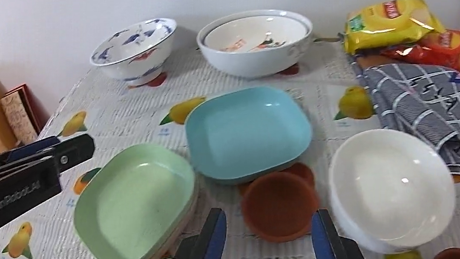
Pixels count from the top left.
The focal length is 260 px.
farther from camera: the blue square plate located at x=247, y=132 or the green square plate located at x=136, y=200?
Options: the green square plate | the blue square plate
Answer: the blue square plate
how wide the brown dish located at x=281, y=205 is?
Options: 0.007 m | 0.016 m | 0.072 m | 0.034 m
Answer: 0.072 m
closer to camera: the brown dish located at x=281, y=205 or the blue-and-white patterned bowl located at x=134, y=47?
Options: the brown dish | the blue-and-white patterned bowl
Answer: the brown dish
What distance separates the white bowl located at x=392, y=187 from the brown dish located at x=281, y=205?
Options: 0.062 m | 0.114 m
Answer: 0.114 m
